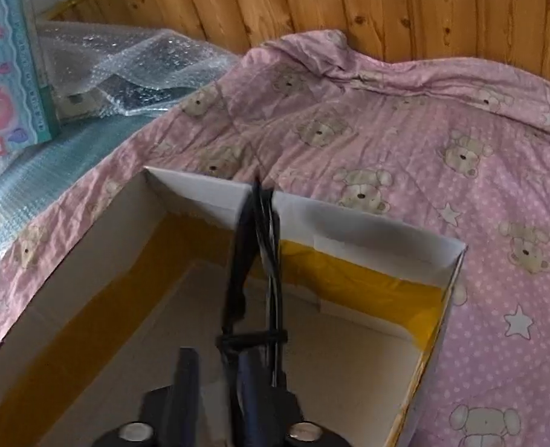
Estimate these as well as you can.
<question>Which of the spot at 300,138 and the spot at 298,288 is at the greater distance from the camera?</question>
<answer>spot at 300,138</answer>
<question>Depth to the spot at 449,243, please. In centimetres, please. Just the number.</question>
<answer>17.6</answer>
<question>Give the range difference of the spot at 78,104 relative to the spot at 315,417. In centimetres, please. Just the number.</question>
<answer>42.1</answer>
<question>Estimate depth: the spot at 498,320. In centimetres, please. Just the number.</question>
<answer>25.9</answer>
<question>For this image, determine the depth of the spot at 87,441. In centimetres, please. Just the number.</question>
<answer>24.5</answer>
